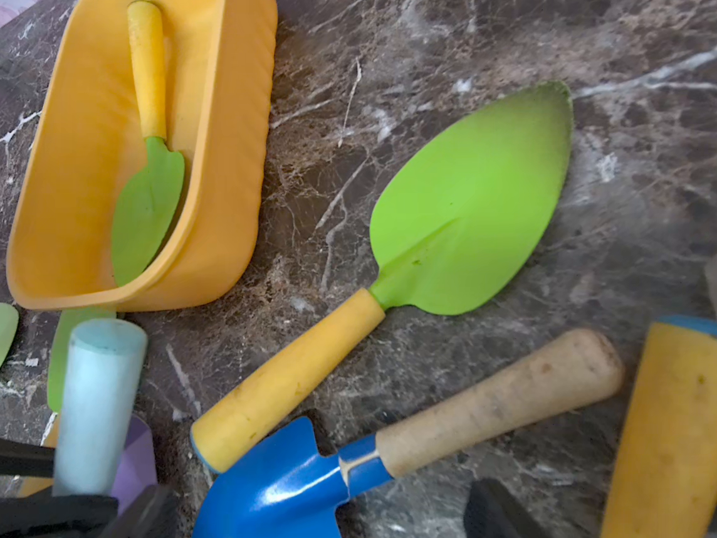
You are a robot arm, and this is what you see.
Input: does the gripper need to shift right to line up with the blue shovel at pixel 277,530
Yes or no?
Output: No.
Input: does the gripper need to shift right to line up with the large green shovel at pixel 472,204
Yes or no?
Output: Yes.
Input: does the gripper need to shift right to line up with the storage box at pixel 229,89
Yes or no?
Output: No.
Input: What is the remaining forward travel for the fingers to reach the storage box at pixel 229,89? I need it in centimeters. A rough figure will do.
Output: 17 cm.
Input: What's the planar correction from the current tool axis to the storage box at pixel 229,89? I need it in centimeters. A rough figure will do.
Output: 5 cm to the left, 7 cm up.
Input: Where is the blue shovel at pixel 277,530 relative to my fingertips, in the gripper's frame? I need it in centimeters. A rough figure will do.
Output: 2 cm to the left, 10 cm down, 6 cm forward.
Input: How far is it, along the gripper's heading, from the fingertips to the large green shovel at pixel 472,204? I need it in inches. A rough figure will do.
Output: 5 in.
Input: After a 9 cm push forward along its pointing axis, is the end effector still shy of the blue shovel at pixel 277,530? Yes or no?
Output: No.
